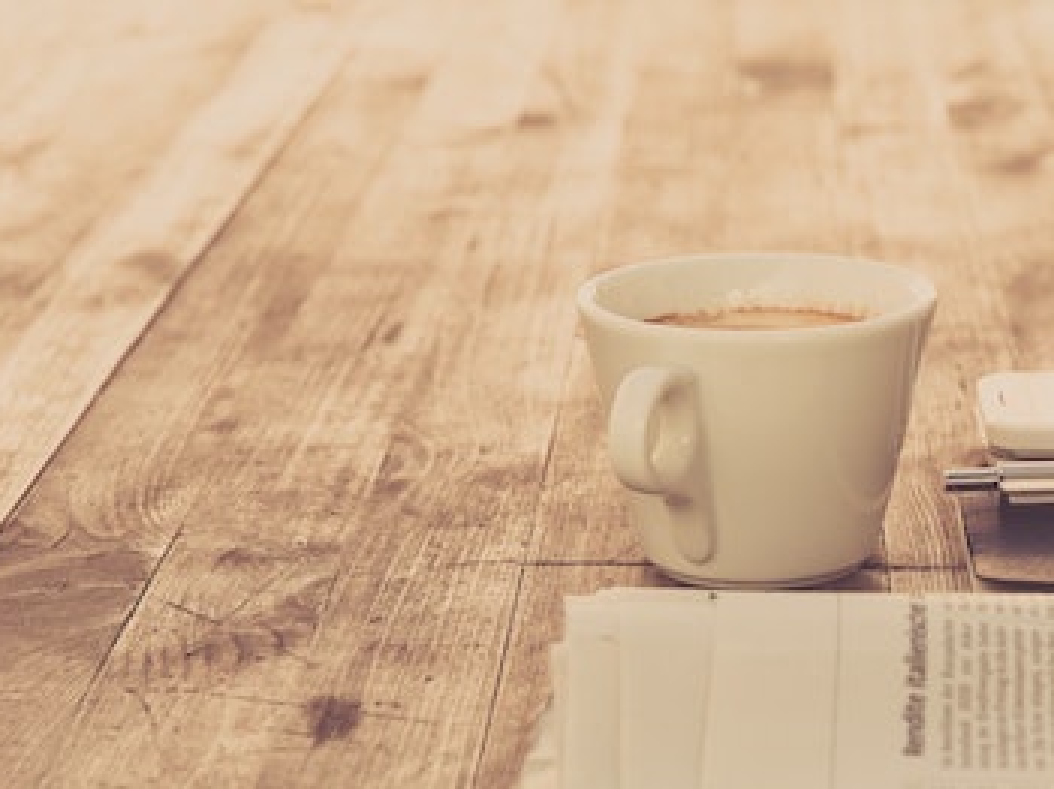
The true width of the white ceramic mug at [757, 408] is 7.6 centimetres.
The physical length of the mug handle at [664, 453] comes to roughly 4.6 centimetres.
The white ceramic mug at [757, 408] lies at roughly 69.3 centimetres from the camera.
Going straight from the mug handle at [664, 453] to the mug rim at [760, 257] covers 7.0 centimetres.
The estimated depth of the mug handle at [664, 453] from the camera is 69.7 centimetres.
